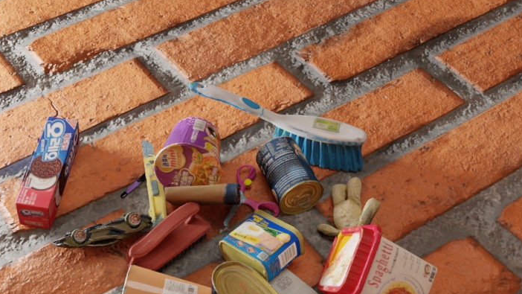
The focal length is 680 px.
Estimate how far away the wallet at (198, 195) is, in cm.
108.4
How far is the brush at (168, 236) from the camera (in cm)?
104.3
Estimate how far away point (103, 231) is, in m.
1.038
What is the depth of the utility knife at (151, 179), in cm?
114.5
